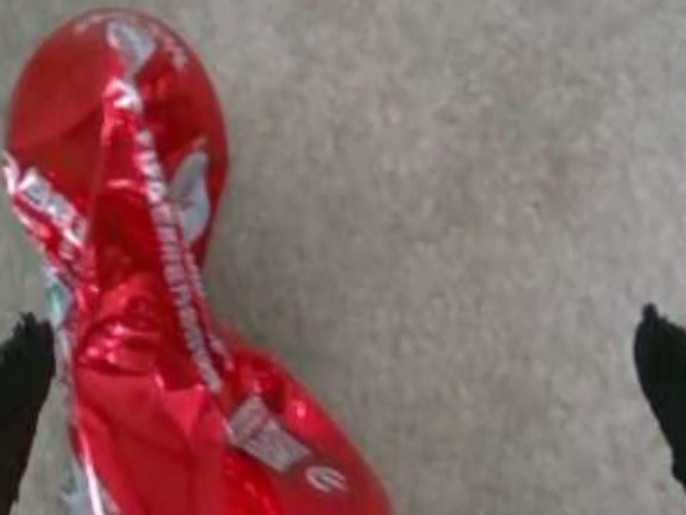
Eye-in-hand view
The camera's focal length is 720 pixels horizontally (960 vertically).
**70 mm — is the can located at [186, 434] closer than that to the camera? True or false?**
False

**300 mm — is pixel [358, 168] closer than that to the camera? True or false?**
True

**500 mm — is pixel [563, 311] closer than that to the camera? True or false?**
True

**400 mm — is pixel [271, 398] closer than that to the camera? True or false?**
True

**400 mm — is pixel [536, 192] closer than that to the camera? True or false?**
True

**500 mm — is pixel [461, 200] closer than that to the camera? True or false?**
True

